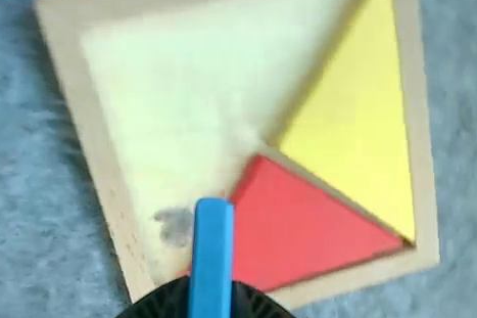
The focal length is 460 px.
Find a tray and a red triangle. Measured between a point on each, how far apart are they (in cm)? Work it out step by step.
Tray: at (66, 52), depth ≈ 14.1 cm
Red triangle: at (306, 230), depth ≈ 17.5 cm
Difference in the image plane ≈ 9.6 cm
Depth difference = 17.5 - 14.1 = 3.4 cm
Straight-line distance = √(difference in the image plane² + depth difference²) = √(9.6² + 3.4²) = 10.2 cm
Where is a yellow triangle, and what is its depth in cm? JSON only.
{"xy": [358, 134], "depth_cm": 16.9}
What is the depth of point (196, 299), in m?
0.11
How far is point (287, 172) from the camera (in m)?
0.17
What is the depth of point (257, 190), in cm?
16.5
